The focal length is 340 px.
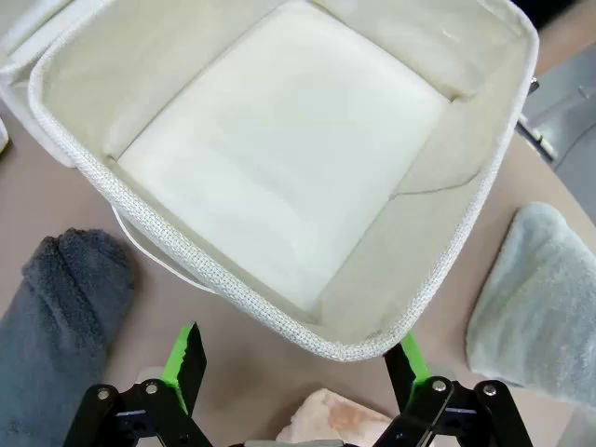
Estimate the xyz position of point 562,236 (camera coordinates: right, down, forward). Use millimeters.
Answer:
(231, 4, 230)

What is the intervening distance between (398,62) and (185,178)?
0.230 meters

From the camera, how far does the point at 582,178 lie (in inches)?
52.81

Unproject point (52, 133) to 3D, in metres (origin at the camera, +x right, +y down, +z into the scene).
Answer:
(-0.108, -0.043, 0.116)

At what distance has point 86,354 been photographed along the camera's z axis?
16.9cm

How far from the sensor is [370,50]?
29.7 cm

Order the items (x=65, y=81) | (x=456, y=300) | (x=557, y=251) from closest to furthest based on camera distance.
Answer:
(x=65, y=81), (x=557, y=251), (x=456, y=300)

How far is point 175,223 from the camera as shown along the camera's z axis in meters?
0.239

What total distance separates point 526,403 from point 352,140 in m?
0.331

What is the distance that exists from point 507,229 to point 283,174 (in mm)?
230

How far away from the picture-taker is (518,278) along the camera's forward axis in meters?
0.238

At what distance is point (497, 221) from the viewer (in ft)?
0.972

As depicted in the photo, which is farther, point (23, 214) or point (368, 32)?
point (368, 32)

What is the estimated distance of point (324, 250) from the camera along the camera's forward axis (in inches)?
10.10

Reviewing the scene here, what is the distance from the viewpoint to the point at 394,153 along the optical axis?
281mm

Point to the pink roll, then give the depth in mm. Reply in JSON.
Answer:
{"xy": [326, 422], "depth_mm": 239}

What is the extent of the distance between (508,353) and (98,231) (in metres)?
0.301

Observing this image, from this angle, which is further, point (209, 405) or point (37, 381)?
point (209, 405)
